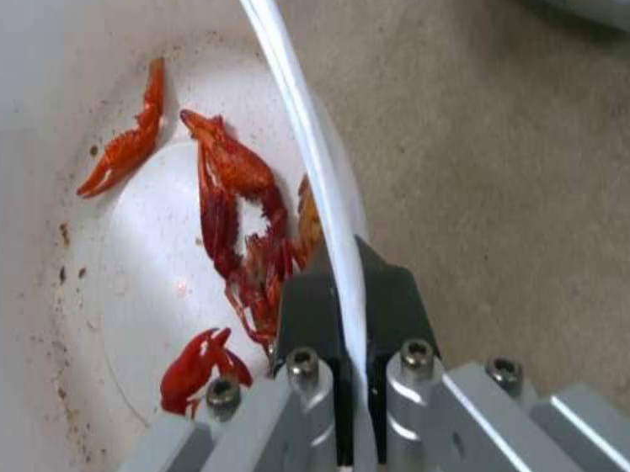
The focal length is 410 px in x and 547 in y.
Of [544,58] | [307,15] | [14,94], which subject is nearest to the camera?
[14,94]

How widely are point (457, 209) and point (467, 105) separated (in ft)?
0.437

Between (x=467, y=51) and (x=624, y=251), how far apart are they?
1.084 ft

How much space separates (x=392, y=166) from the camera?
2.527ft

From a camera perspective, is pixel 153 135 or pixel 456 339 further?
pixel 456 339

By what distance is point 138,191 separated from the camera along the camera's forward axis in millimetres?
243

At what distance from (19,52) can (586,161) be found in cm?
69.5

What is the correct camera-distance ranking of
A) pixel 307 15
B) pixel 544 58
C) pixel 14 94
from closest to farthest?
pixel 14 94 → pixel 544 58 → pixel 307 15

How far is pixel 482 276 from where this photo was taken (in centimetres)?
69.2

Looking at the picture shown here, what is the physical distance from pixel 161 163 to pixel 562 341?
24.80 inches

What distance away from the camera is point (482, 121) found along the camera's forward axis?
694 millimetres

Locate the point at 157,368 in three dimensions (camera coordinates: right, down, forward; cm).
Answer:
(-8.9, 5.6, 23.2)

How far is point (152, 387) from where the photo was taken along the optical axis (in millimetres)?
232

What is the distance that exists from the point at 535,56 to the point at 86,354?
69.0 cm

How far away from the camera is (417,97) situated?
74.9 cm

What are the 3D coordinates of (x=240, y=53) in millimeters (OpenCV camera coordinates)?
(-36, -67, 199)

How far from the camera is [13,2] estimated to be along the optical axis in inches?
7.50

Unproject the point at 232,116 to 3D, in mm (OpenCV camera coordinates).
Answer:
(-43, -47, 213)

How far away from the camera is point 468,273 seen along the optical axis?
27.63 inches

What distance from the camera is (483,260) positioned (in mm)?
690

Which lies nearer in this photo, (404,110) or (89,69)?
(89,69)

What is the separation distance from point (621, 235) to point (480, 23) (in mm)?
328

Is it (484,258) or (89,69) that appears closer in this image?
(89,69)
